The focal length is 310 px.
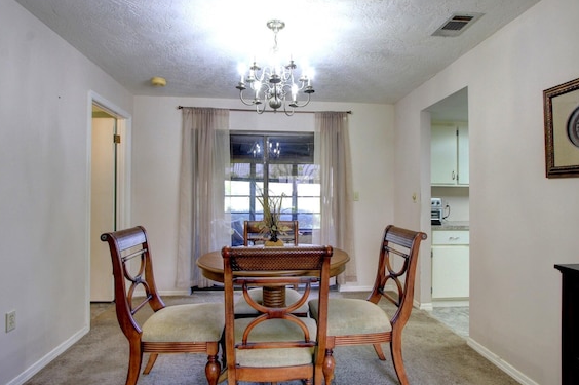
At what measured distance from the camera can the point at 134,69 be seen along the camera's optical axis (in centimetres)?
301

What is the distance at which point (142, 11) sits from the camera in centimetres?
205

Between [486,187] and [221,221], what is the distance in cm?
281

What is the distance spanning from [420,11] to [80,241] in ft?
10.3

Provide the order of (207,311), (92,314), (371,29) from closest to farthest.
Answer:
1. (207,311)
2. (371,29)
3. (92,314)

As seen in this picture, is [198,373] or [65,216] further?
[65,216]

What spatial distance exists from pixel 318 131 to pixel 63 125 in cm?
260

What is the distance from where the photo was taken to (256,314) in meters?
2.03

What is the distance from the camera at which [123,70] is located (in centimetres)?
303

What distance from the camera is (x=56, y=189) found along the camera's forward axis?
2.38m

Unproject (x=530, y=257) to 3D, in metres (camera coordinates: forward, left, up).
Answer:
(1.93, -1.53, -0.41)

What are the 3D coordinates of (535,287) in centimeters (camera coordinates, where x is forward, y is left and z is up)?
(188, -153, -59)

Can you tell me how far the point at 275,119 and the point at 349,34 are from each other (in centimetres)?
181

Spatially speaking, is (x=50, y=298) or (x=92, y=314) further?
(x=92, y=314)

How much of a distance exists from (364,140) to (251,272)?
3.11 meters

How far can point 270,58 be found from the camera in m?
2.68

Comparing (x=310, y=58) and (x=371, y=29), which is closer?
(x=371, y=29)

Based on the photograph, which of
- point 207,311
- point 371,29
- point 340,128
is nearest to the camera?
point 207,311

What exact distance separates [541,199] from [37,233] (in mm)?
3295

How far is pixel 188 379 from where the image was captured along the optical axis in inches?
79.4

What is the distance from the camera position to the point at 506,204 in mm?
2138

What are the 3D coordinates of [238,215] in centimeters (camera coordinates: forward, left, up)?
(399, 65, -29)

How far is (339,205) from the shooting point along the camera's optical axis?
12.7 ft
